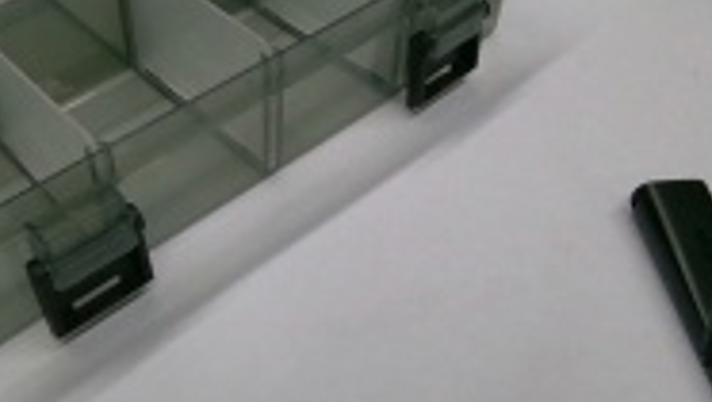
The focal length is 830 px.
Quick one: the box at (86, 70) nearer the lens than the stick at (671, 246)? (Y/N)
N
The surface at (59, 312) is how far from the surface at (671, 296)?
About 14.1 cm apart.
Between the surface at (97, 220) and the surface at (204, 227), which is at greater depth?
The surface at (204, 227).
Estimate the real-world distance between the stick at (671, 246) and the box at (86, 70).
I get 16.4 cm.
Okay, the surface at (59, 312) versus the surface at (671, 296): which one's closer to the camera?
I'd say the surface at (59, 312).
